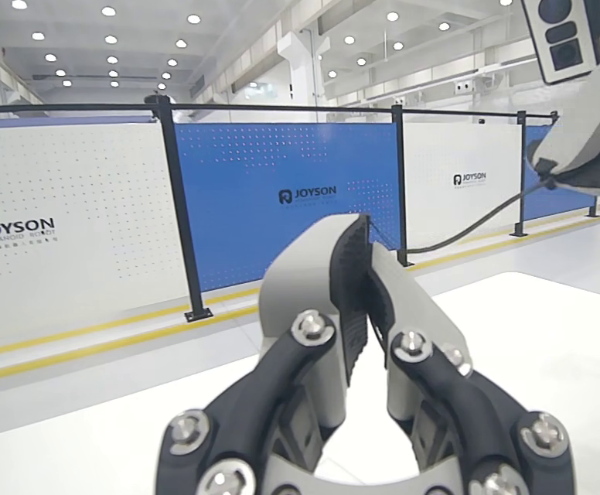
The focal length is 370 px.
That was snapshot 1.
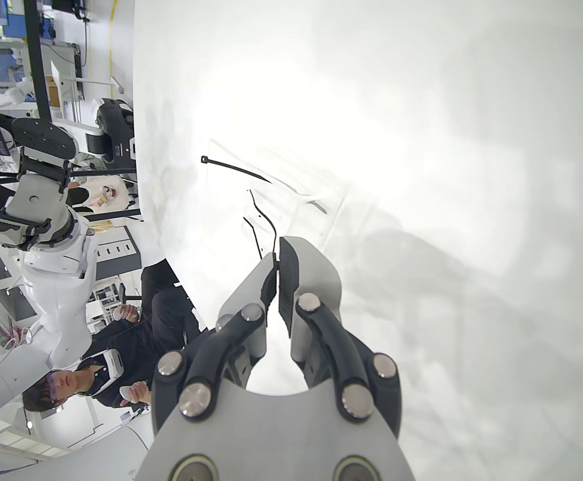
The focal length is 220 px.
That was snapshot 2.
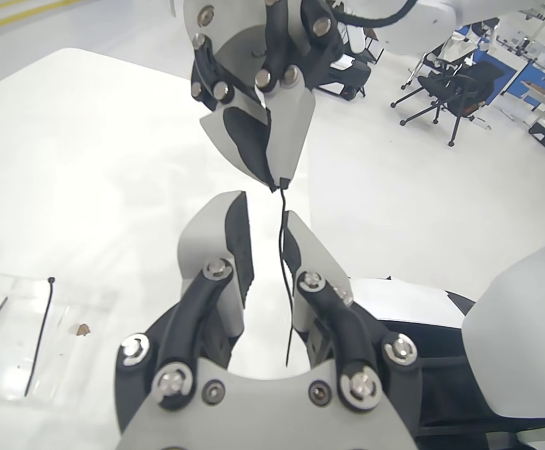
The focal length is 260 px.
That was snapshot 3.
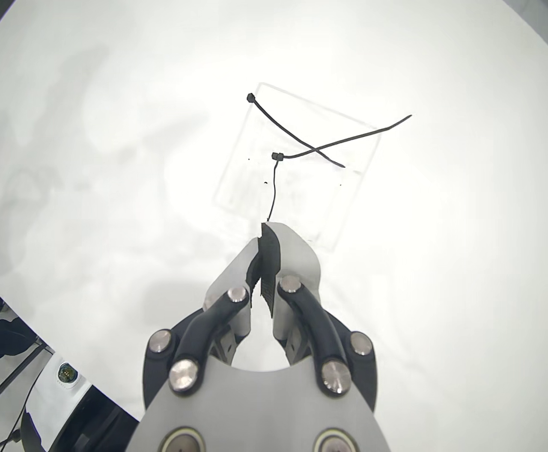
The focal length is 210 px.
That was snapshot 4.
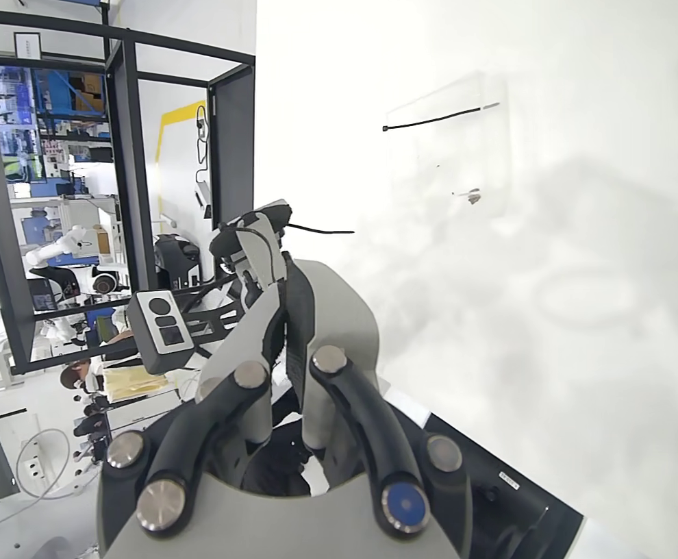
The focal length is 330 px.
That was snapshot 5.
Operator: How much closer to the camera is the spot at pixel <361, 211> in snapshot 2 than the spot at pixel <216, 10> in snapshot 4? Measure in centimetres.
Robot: 6 cm
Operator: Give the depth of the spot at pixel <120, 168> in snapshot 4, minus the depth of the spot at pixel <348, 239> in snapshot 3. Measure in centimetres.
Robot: -115 cm
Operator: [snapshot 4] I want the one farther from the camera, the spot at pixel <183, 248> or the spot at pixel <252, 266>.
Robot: the spot at pixel <183, 248>
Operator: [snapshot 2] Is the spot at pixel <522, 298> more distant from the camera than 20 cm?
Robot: no
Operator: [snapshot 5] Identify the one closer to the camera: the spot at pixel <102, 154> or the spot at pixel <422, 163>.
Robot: the spot at pixel <422, 163>
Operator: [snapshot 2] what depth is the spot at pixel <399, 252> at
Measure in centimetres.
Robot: about 12 cm
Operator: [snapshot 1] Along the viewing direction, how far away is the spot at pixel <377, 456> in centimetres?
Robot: about 31 cm
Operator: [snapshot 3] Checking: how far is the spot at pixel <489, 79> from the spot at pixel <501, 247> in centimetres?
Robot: about 170 cm
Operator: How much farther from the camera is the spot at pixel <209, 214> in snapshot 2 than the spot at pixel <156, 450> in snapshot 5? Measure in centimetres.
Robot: 20 cm
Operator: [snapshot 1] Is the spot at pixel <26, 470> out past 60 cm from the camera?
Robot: no
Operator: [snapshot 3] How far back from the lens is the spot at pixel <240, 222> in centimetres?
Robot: about 10 cm
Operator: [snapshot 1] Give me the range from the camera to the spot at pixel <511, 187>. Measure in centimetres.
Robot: about 295 cm
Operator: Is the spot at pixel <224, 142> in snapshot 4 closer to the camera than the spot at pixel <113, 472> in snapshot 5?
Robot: no
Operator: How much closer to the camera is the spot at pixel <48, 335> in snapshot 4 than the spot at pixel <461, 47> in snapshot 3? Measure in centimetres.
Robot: 241 cm
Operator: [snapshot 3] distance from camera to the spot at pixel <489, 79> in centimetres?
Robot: about 224 cm
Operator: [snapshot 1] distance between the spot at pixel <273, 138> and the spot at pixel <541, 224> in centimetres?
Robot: about 273 cm
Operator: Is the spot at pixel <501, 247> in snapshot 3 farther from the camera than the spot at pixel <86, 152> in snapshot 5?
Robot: no
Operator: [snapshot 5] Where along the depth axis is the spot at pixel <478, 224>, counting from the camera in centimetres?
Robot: about 33 cm
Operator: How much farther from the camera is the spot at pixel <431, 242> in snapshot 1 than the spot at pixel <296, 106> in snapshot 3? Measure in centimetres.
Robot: 265 cm
